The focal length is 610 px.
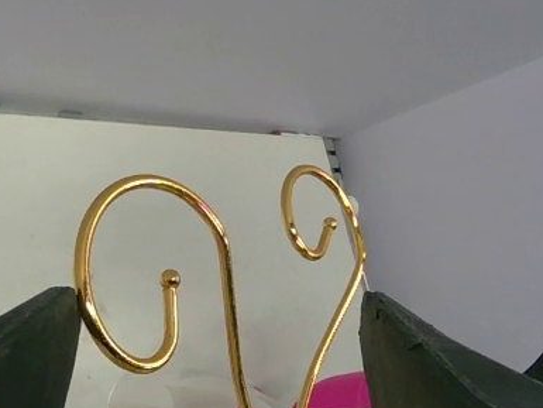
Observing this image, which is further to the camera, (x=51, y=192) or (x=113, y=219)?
(x=113, y=219)

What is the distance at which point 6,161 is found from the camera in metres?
0.521

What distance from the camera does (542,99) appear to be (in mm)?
860

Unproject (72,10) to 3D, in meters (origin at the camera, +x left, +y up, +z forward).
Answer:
(0.142, 0.138, 0.434)

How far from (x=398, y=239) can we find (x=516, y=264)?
0.181m

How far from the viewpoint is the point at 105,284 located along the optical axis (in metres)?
0.567

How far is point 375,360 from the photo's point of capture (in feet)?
0.428

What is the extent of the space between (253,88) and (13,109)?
0.840ft

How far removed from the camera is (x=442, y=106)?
0.938 m

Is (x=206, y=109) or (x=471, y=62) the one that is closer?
(x=206, y=109)

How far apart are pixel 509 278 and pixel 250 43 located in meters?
0.548

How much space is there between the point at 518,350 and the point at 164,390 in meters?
0.551

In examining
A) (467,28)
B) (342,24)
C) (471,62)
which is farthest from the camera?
(471,62)

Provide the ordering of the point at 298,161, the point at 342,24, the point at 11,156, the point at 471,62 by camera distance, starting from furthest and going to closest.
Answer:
the point at 298,161, the point at 471,62, the point at 342,24, the point at 11,156

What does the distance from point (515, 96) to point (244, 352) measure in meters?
0.525

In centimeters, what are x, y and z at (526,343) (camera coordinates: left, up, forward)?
(-36.4, -20.0, 88.1)

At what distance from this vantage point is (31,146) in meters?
0.547

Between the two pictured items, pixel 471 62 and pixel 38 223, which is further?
pixel 471 62

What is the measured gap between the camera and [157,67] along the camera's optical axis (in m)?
0.564

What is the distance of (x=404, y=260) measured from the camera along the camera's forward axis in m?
0.983

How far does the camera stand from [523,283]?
0.881 m

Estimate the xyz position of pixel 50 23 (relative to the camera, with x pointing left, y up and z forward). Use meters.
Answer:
(0.162, 0.132, 0.442)

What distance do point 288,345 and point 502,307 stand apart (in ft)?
1.137
